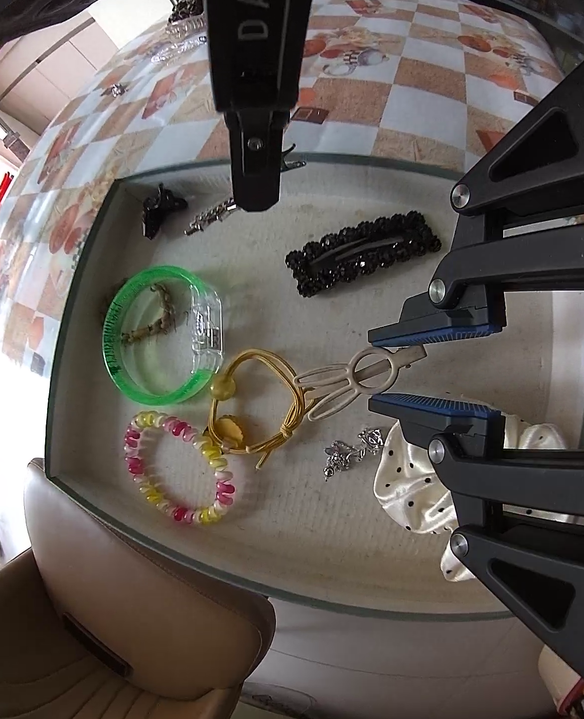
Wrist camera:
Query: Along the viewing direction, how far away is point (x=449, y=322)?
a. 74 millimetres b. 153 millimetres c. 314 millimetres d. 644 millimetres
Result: a.
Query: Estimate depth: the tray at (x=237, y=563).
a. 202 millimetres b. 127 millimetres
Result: b.
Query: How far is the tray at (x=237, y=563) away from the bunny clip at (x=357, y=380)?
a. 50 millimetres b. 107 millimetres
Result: b.
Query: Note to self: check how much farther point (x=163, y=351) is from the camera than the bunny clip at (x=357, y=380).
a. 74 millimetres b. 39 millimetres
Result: b.
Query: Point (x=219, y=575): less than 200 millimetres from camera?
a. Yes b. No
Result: a.
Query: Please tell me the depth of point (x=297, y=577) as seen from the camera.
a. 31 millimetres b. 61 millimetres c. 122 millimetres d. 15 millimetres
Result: c.
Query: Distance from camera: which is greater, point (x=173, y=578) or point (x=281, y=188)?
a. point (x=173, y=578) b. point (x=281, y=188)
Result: a.
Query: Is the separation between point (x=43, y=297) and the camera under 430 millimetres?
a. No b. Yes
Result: b.
